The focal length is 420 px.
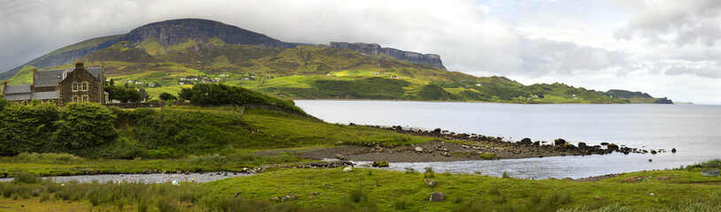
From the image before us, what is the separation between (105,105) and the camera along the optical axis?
5900 cm

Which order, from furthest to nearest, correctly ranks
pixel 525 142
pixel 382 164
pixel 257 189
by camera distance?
pixel 525 142
pixel 382 164
pixel 257 189

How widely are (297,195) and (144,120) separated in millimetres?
39735

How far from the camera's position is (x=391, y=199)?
2091cm

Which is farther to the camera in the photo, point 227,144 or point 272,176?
point 227,144

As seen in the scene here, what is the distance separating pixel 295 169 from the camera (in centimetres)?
3284

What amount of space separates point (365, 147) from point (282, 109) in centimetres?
2616

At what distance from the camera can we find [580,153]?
6369 centimetres

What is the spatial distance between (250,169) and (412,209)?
22.8 metres

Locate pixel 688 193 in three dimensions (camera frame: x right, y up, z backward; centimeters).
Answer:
(1541, -410, -1958)

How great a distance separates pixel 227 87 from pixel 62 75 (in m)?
29.2

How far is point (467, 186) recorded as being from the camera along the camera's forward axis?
2264cm

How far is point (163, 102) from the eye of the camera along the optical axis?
210 ft

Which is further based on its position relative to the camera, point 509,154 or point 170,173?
point 509,154

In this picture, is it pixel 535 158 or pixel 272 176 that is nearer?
pixel 272 176

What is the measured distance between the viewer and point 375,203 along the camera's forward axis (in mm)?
19703

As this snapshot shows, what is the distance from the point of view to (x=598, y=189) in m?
21.2

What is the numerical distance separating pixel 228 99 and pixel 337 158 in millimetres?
31628

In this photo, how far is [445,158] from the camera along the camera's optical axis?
51719 millimetres

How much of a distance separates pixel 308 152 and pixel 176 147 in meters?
15.4

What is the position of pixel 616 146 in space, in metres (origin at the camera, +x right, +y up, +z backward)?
(44.77, -7.06, -73.06)

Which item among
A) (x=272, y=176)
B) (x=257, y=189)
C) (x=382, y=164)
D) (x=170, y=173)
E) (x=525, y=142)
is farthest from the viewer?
(x=525, y=142)

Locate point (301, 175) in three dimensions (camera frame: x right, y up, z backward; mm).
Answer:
(-3957, -4671, -28016)
